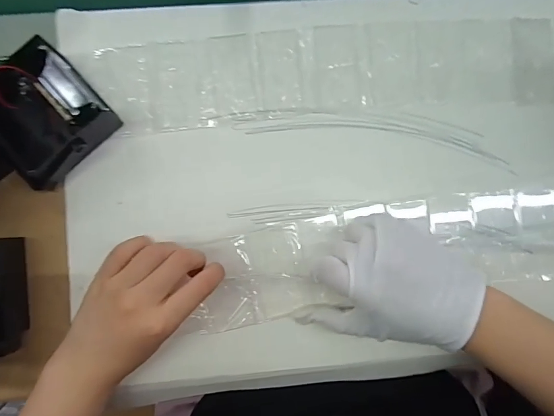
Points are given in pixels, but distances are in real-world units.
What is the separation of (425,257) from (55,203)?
1.040ft

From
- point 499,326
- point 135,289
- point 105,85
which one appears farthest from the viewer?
point 105,85

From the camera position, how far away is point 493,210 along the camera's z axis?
35.4 cm

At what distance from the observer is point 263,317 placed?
34.0 cm

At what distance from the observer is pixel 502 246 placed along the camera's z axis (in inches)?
13.92

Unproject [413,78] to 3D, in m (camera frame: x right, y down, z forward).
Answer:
(0.131, -0.124, 0.365)

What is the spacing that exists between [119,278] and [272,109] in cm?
19.7

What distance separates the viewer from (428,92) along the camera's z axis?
0.362 meters

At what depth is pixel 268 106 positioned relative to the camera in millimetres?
355

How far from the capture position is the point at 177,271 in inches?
10.94

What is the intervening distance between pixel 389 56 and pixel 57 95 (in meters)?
0.301

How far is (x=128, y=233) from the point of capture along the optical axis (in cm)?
35.0

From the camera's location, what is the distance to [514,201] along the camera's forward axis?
1.165 feet

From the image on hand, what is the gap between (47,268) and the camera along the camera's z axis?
1.095 ft

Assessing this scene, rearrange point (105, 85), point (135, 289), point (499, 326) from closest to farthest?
1. point (135, 289)
2. point (499, 326)
3. point (105, 85)

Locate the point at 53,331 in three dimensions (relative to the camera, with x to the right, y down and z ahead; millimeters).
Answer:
(-194, 108, 329)

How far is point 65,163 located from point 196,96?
12.6 centimetres

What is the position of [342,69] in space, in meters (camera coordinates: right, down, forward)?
(0.062, -0.131, 0.359)

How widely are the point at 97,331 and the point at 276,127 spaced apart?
0.226 metres

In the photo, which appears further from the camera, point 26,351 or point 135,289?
point 26,351

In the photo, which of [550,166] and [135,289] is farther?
[550,166]

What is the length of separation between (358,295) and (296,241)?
0.082 m

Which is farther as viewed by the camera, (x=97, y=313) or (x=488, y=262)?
(x=488, y=262)
